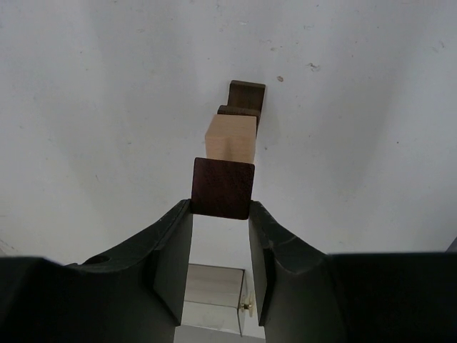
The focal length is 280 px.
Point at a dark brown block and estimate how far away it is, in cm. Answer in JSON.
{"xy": [223, 184], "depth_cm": 14.0}
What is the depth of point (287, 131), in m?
0.261
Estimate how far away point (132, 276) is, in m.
0.060
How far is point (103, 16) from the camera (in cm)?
22.3
